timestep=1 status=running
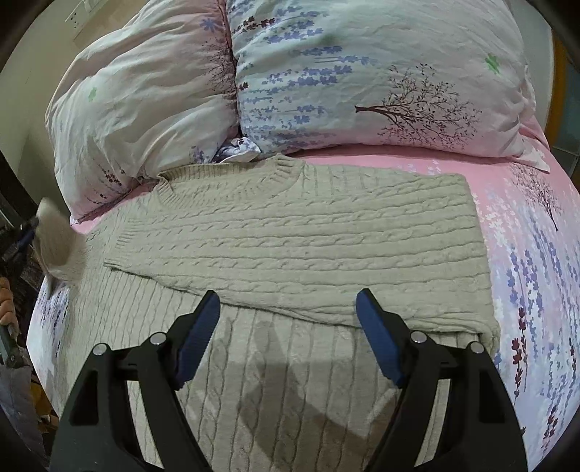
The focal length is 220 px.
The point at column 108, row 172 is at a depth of 28.1 cm.
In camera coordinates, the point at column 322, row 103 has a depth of 20.0 cm.
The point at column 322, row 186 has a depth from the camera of 21.4 cm.
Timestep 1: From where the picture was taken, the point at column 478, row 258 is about 11.9 cm away.
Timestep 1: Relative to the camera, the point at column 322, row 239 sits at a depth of 17.8 cm.
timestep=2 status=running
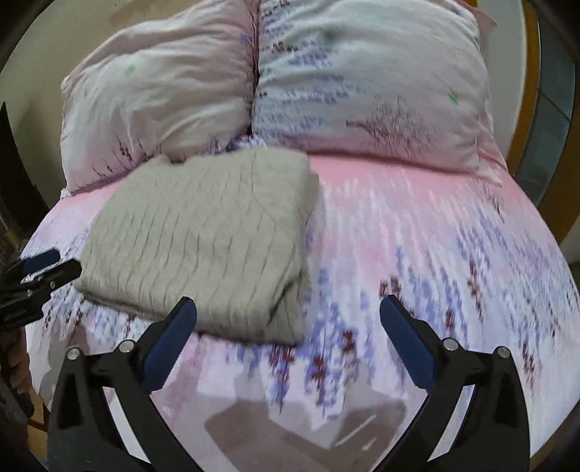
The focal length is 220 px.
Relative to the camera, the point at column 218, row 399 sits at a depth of 12.0 cm.
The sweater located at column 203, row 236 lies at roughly 16.3 cm from the camera.
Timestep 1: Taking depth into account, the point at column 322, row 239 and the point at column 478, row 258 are 12.8 cm apart.
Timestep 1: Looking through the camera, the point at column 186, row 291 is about 18.1 cm away.
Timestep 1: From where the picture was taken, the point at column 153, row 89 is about 20.0 cm away.
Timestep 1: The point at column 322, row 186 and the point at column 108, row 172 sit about 35.8 cm from each other.
